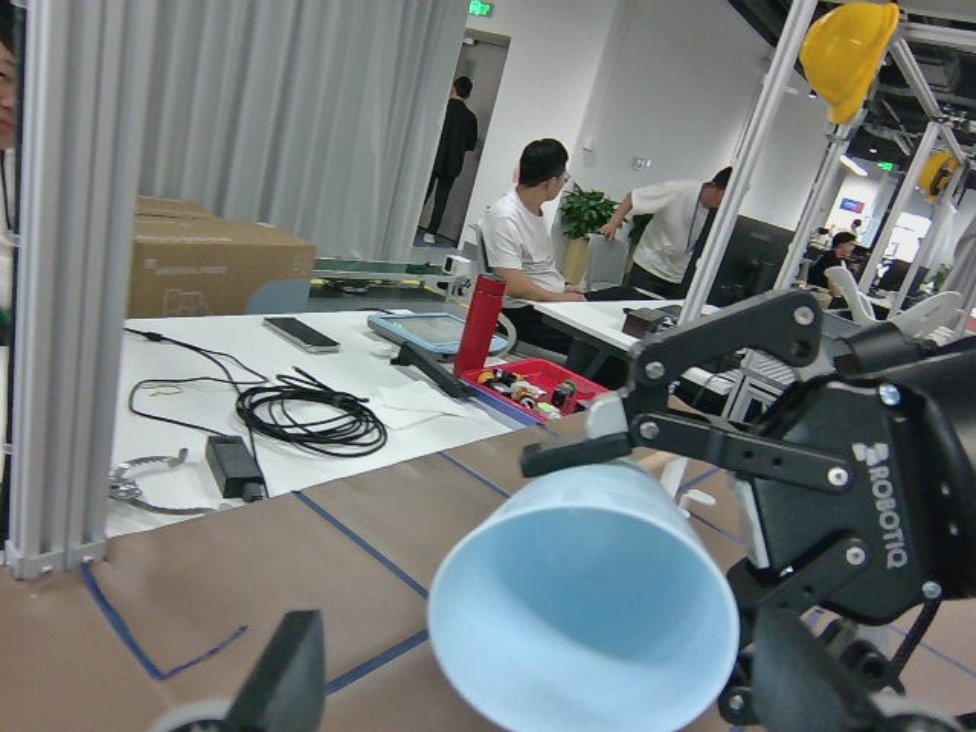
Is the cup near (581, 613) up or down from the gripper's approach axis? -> It's down in the gripper's frame.
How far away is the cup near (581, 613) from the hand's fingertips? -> The gap is 3.5in.
